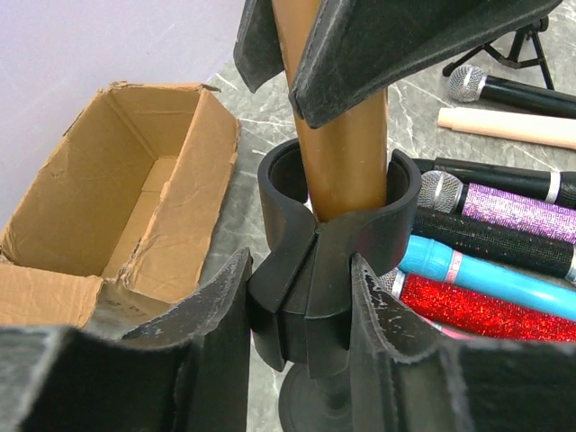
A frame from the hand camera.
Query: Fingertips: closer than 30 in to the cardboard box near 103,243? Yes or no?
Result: yes
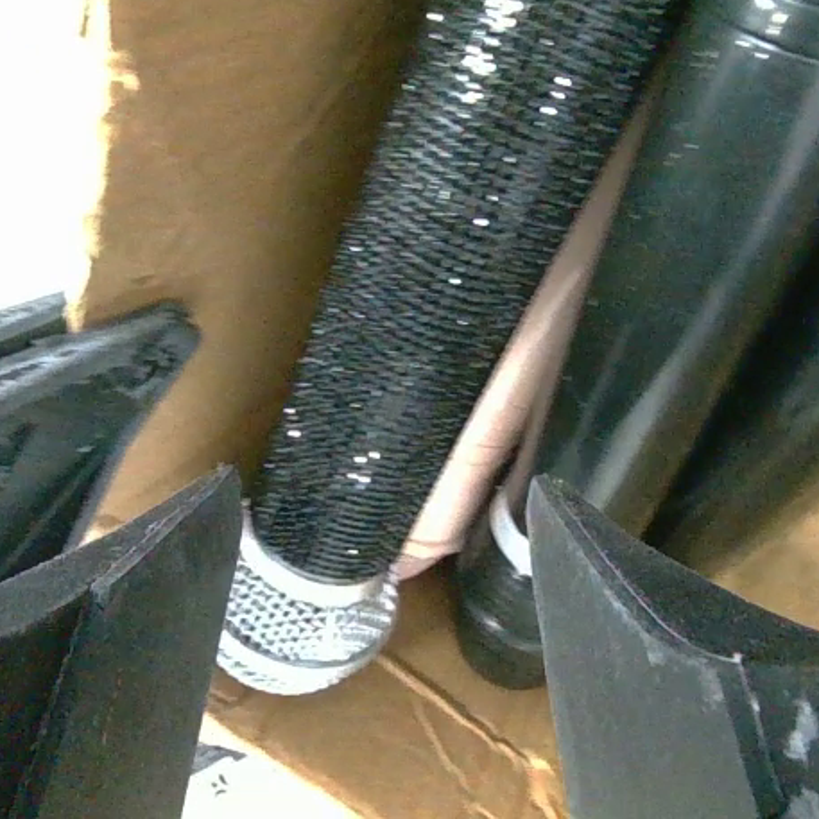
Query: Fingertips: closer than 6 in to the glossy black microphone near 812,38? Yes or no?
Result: yes
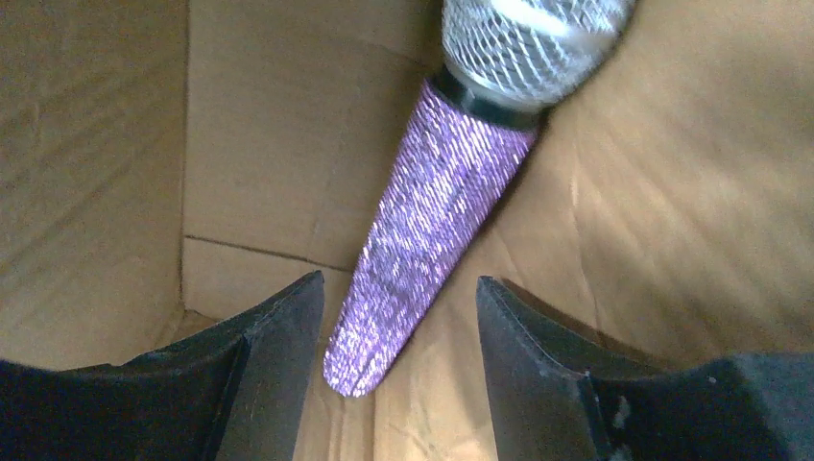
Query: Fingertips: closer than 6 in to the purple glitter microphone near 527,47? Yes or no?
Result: yes
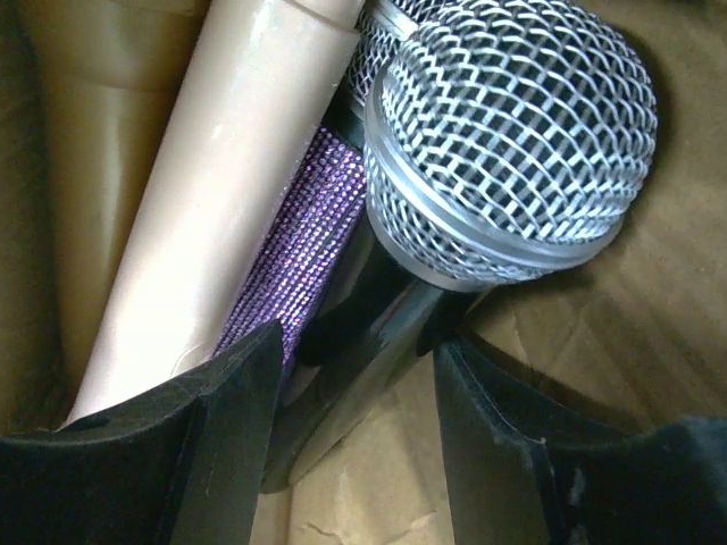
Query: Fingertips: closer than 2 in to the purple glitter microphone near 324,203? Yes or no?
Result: yes
